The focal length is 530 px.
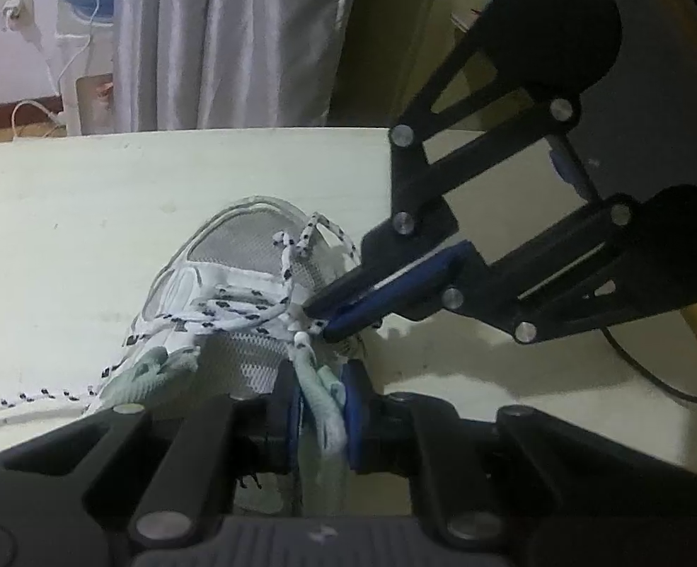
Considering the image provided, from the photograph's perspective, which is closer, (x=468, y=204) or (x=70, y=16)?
(x=468, y=204)

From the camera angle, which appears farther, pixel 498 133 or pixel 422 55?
pixel 422 55

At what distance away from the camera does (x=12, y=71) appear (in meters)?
1.026

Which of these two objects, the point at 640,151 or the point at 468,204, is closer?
the point at 640,151

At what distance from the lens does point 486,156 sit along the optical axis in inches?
5.86

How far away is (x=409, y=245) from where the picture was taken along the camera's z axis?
168 mm

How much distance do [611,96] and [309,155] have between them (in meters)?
0.247

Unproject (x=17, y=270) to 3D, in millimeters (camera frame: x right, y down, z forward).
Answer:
(-177, -4, 245)

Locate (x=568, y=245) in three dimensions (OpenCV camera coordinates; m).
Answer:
(0.069, -0.011, 0.156)

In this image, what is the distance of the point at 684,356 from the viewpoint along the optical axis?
0.319 metres

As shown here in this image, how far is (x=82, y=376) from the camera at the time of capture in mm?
221

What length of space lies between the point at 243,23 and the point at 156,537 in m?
0.813

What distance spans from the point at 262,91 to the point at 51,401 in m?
0.633

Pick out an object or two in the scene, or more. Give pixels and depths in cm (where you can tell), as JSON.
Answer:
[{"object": "lace", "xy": [246, 313]}, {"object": "tongue", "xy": [322, 398]}, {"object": "counter", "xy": [20, 217], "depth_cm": 26.5}]

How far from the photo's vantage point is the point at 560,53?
0.435 feet

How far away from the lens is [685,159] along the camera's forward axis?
0.449ft

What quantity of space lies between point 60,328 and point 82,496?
20.1 cm

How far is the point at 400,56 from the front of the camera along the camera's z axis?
927 mm
